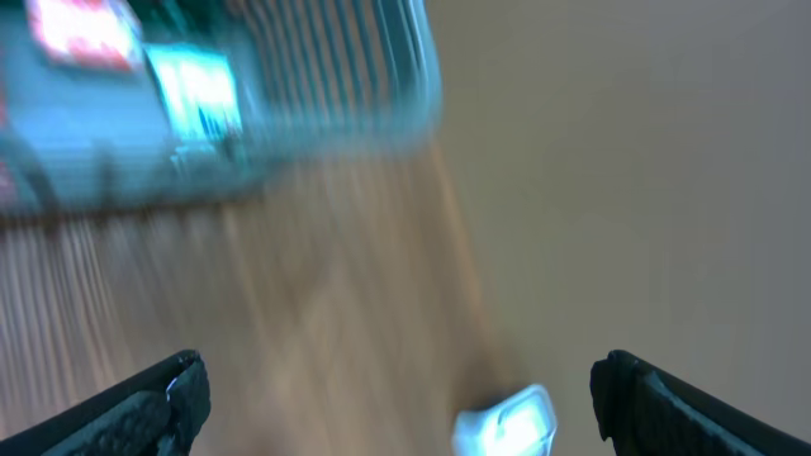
1. Test item: indicate whether the basket at (333, 63) is located left or right of the gripper.
left
2. What's the remaining forward stroke to the basket at (333, 63)?
35 centimetres
